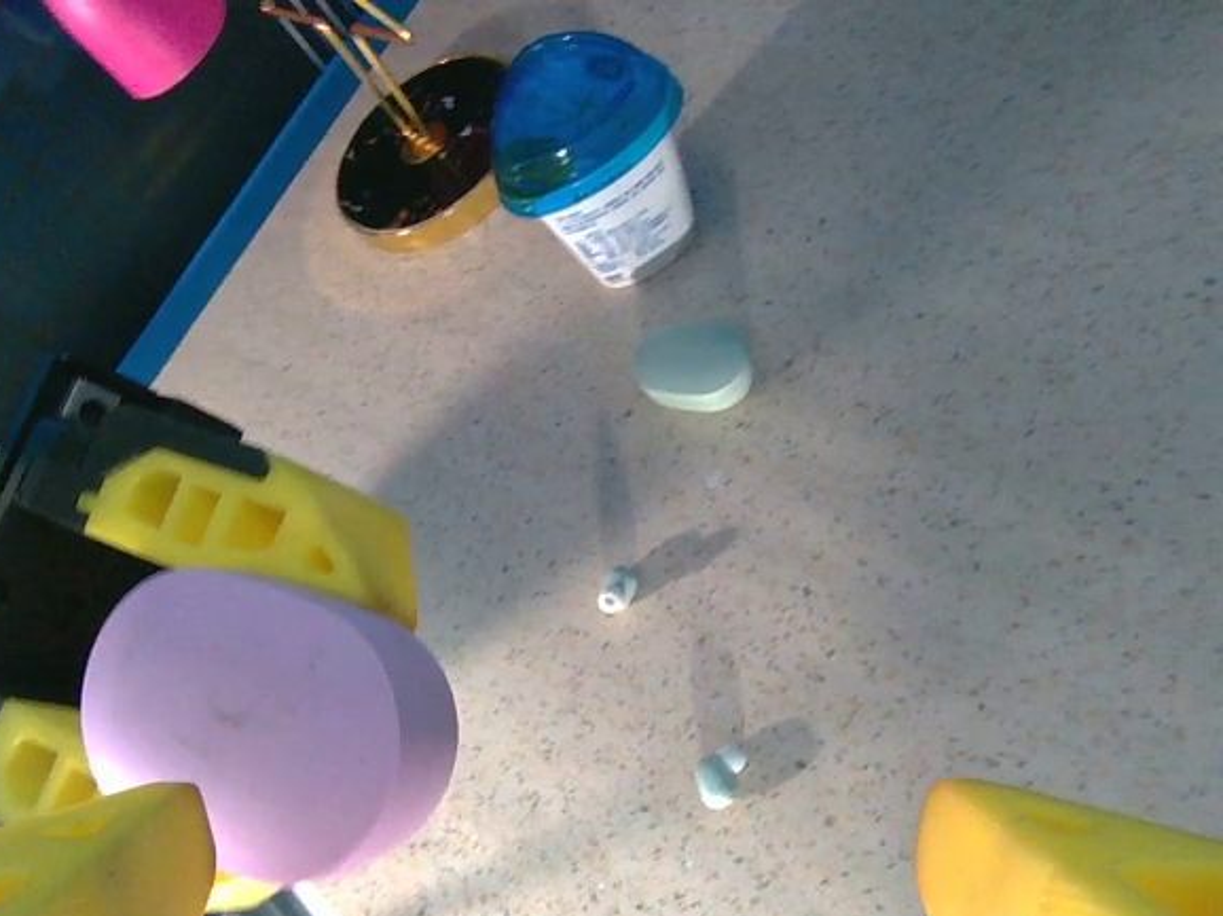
What does the mint case measure across? [mm] Tell me briefly. My estimate is 59 mm.
Depth of the blue-lidded yogurt cup from the viewer? [mm] Tell me briefly. Somewhere near 380 mm.
